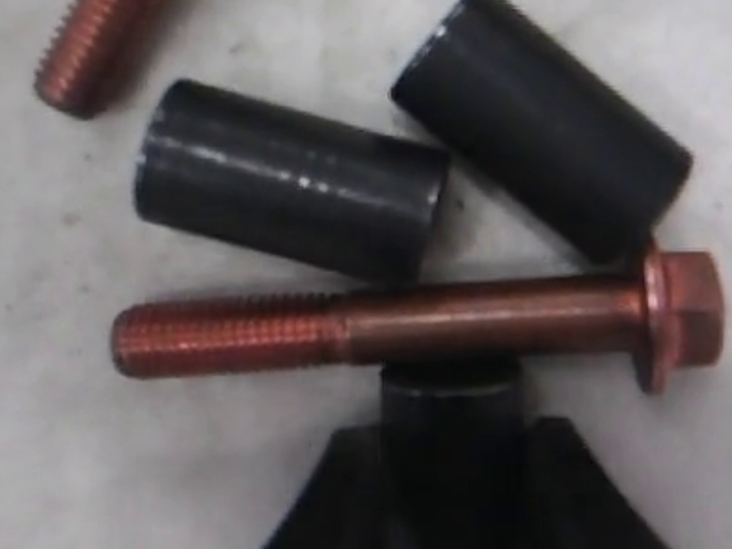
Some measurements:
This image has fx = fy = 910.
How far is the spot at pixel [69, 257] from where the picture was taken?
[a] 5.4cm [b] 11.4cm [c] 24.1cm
[b] 11.4cm
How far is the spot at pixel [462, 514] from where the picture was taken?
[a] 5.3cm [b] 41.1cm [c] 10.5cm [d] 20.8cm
[c] 10.5cm
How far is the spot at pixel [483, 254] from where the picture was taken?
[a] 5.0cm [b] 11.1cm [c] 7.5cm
[b] 11.1cm
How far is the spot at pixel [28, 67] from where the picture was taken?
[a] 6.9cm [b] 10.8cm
[b] 10.8cm
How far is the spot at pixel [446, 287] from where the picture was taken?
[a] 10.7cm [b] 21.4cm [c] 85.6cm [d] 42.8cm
[a] 10.7cm
